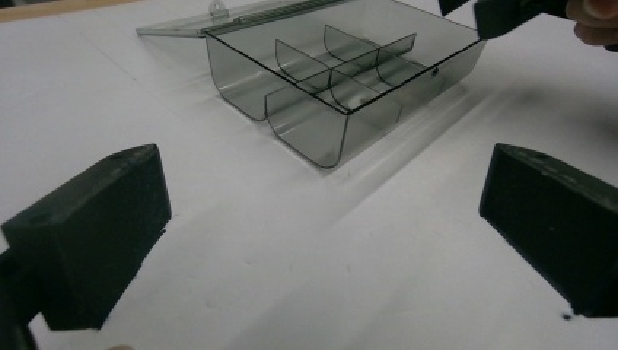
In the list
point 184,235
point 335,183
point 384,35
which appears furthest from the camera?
point 384,35

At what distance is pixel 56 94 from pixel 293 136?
168mm

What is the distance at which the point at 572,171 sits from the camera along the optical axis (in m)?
0.067

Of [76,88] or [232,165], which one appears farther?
[76,88]

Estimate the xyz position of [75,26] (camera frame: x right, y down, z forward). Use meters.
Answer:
(-0.212, -0.135, 0.286)

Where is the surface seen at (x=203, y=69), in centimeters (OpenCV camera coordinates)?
(-8.5, -8.6, 25.6)

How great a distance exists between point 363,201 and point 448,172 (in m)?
0.064

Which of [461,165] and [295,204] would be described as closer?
[295,204]

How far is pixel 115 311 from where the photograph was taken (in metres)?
0.121

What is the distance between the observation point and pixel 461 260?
0.154 meters

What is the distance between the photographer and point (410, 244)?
0.517ft

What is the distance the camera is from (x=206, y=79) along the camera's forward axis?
245 millimetres

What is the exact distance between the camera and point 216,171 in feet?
0.585

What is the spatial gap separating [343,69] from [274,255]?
149mm

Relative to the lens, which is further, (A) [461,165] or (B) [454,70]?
(B) [454,70]

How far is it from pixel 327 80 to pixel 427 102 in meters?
0.078

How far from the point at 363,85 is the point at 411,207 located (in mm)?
118

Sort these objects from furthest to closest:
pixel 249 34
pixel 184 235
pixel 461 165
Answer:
pixel 249 34 > pixel 461 165 > pixel 184 235

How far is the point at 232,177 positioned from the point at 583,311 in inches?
5.99

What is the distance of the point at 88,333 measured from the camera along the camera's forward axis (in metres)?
0.115

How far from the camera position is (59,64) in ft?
0.787

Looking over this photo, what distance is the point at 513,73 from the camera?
0.310 metres

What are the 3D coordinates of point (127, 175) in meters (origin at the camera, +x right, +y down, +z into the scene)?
(-0.038, 0.000, 0.067)
